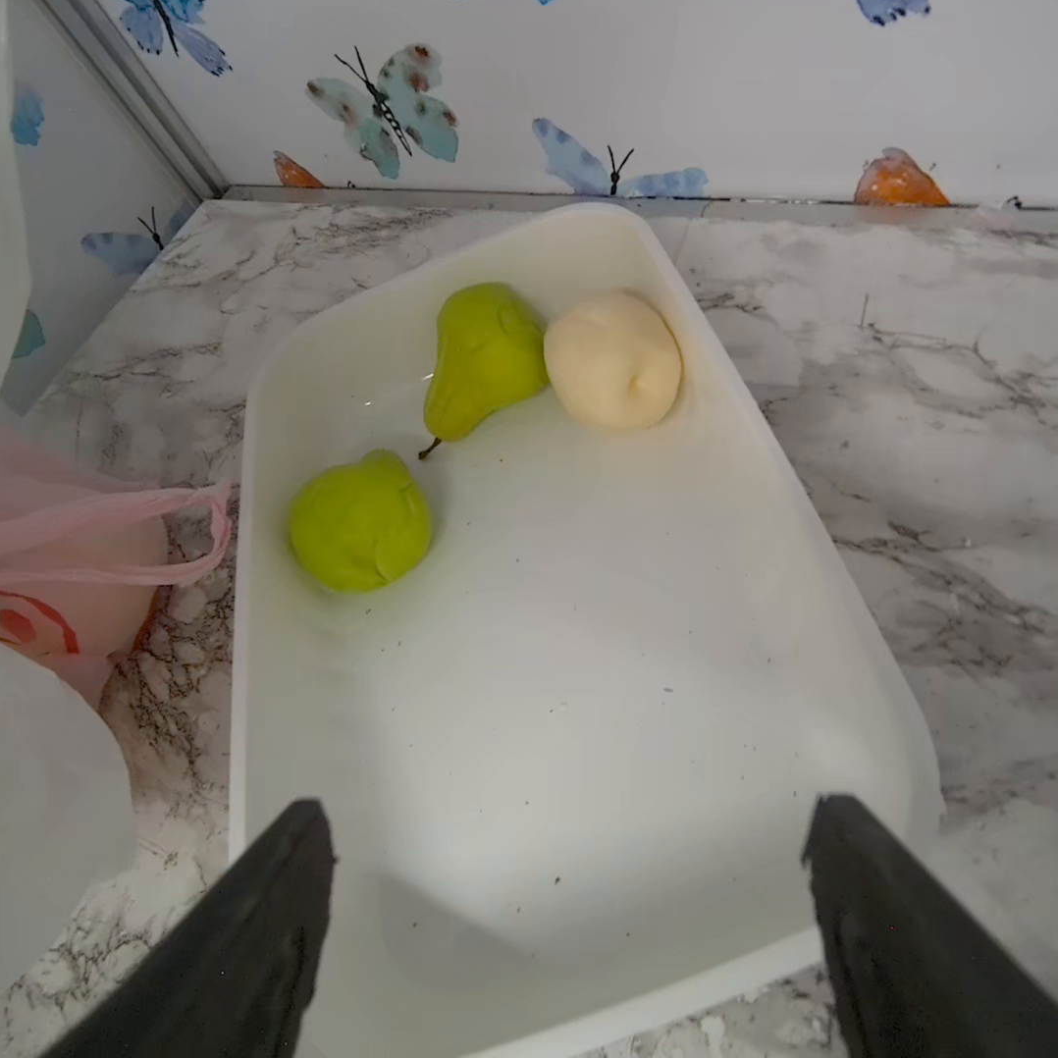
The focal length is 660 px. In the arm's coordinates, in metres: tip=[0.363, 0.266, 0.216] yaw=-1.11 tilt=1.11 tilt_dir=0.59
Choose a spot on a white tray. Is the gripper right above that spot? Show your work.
White tray: pixel (573, 697)
Going straight down, the gripper lands at: (694, 928)
Error right in the image ≈ -0.046 m
Error up in the image ≈ 0.085 m
Image right, in the arm's axes = (cos(yaw), sin(yaw)) = (cos(-1.11), sin(-1.11)) = (0.445, -0.896)
Image up, in the arm's axes = (-sin(yaw), cos(yaw)) = (0.896, 0.445)
Move = error right × image right + error up × image up = -0.046 × (0.445, -0.896) + 0.085 × (0.896, 0.445) = (0.056, 0.079) m
New position = tip + move = (0.363, 0.266) + (0.056, 0.079) = (0.419, 0.345) m
Length of the move = √(0.056² + 0.079²) = 0.097 m
Lined up (within 0.02 m)? 0.097 ≥ 0.02, so no
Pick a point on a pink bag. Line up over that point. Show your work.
Pink bag: pixel (33, 553)
Going straight down, the gripper lands at: (694, 928)
Error right in the image ≈ -0.300 m
Error up in the image ≈ 0.144 m
Image right, in the arm's axes = (cos(yaw), sin(yaw)) = (cos(-1.11), sin(-1.11)) = (0.445, -0.896)
Image up, in the arm's axes = (-sin(yaw), cos(yaw)) = (0.896, 0.445)
Move = error right × image right + error up × image up = -0.300 × (0.445, -0.896) + 0.144 × (0.896, 0.445) = (-0.004, 0.333) m
New position = tip + move = (0.363, 0.266) + (-0.004, 0.333) = (0.359, 0.599) m
Length of the move = √((-0.004)² + 0.333²) = 0.333 m
Lined up before moving (within 0.02 m)? 0.333 ≥ 0.02, so no
